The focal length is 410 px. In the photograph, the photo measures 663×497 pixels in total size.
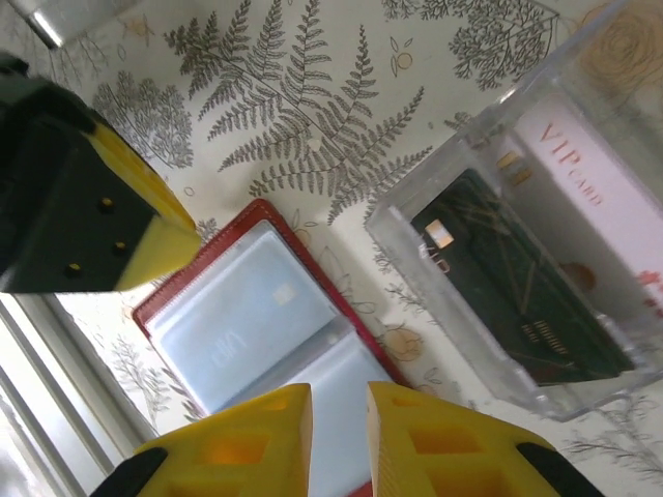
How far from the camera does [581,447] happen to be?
0.591 feet

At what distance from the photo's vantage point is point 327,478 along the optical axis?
0.659 feet

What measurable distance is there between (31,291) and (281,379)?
0.377 ft

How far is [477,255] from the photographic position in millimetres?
154

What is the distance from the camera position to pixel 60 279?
0.465 ft

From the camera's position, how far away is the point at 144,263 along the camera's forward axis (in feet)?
0.50

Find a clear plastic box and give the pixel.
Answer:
(488, 260)

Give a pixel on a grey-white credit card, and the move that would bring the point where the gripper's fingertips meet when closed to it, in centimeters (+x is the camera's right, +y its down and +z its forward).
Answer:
(223, 330), offset (-5.9, 0.8, 11.8)

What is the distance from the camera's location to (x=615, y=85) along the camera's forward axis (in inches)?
6.71

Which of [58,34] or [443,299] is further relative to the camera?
[443,299]

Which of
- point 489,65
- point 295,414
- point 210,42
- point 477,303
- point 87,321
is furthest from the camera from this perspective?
point 87,321

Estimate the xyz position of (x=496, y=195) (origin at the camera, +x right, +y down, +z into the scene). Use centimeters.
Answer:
(5.5, -1.8, 13.6)

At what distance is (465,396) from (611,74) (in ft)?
0.51

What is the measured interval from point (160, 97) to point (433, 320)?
0.623ft

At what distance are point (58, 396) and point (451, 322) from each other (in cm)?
24.5

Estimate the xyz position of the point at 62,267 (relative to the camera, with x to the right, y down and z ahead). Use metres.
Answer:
(-0.096, 0.007, 0.141)

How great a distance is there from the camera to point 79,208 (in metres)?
0.14

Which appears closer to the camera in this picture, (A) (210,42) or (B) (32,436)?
(A) (210,42)

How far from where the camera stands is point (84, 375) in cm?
24.7
